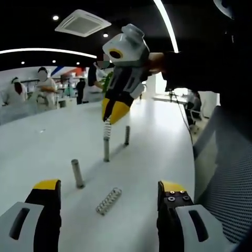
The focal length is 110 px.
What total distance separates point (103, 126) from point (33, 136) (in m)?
0.329

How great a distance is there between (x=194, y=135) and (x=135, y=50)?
9.722 ft

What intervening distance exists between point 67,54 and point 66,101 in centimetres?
252.3

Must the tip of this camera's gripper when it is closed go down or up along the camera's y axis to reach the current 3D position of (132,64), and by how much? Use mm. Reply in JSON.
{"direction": "up", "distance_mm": 185}

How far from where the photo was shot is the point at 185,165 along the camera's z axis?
238mm

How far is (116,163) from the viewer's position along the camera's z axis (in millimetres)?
249

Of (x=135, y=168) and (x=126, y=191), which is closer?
(x=126, y=191)

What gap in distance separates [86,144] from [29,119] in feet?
2.399

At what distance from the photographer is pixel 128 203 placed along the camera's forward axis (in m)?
0.145

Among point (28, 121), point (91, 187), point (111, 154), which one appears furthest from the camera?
point (28, 121)

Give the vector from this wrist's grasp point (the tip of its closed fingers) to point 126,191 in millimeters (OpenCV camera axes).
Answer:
(14, 50, 57)

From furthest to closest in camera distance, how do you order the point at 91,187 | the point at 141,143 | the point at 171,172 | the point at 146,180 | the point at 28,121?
the point at 28,121, the point at 141,143, the point at 171,172, the point at 146,180, the point at 91,187

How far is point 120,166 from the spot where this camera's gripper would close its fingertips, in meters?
0.128

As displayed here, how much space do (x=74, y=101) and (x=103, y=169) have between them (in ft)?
11.329

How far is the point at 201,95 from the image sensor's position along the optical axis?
3.499m

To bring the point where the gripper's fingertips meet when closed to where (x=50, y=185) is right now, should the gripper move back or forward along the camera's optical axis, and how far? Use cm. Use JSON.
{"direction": "back", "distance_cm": 3.8}

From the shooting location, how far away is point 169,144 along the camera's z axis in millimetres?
352

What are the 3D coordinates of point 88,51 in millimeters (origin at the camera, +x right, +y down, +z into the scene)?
(-1449, -3106, 3616)

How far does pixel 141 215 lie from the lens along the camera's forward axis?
12.2 cm

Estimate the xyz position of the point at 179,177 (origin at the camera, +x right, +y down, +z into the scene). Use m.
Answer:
(0.118, 0.106, 0.200)

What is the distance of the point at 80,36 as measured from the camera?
8.327 ft

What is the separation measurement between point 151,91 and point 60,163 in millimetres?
4694

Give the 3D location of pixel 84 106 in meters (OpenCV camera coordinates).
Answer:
(-0.470, -0.228, 1.189)

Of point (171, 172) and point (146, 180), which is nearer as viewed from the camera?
point (146, 180)

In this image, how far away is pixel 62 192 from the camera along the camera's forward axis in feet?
0.474

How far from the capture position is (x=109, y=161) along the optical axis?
25.2 cm

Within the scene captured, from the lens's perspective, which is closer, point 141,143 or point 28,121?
point 141,143
